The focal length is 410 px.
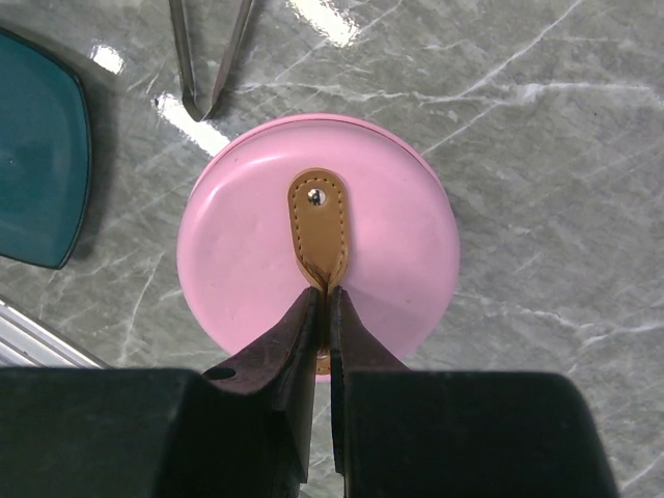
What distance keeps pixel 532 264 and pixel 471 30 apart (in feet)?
0.607

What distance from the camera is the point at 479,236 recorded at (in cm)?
33.0

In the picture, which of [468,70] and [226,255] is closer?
[226,255]

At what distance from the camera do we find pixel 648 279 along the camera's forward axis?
0.328 m

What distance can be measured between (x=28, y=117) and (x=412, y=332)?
1.125ft

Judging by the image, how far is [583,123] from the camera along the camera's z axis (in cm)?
29.5

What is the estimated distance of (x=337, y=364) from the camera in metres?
0.082

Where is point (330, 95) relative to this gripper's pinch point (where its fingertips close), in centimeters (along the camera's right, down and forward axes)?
(-0.2, -13.1, 15.6)

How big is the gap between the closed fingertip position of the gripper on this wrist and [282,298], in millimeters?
16

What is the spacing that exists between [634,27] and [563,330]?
0.765 feet

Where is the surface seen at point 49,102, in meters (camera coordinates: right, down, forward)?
(-0.222, -0.110, 0.309)

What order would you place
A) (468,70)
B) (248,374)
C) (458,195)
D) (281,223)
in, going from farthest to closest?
(458,195) > (468,70) > (281,223) > (248,374)

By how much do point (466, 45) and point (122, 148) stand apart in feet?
0.917

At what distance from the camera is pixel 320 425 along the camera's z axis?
0.049m

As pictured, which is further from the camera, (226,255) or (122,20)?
(122,20)

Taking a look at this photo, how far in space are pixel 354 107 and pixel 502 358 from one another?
25.3cm

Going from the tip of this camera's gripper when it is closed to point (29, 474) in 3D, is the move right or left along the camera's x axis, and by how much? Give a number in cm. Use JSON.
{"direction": "left", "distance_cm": 1.7}

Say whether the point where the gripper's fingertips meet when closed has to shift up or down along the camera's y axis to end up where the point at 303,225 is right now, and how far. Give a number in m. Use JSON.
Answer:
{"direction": "up", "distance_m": 0.026}

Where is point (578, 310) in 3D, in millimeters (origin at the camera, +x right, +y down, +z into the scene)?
(202, 54, 343)

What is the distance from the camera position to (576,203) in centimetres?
31.4

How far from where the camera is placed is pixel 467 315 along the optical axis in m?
0.355

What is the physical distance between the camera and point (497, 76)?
290mm

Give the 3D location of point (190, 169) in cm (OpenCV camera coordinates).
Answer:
(-12.3, -6.4, 33.5)

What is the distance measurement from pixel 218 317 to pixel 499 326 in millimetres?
276

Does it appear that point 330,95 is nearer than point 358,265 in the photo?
No

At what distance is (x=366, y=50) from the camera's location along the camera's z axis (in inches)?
11.52

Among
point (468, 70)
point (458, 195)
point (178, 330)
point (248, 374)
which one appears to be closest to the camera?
point (248, 374)
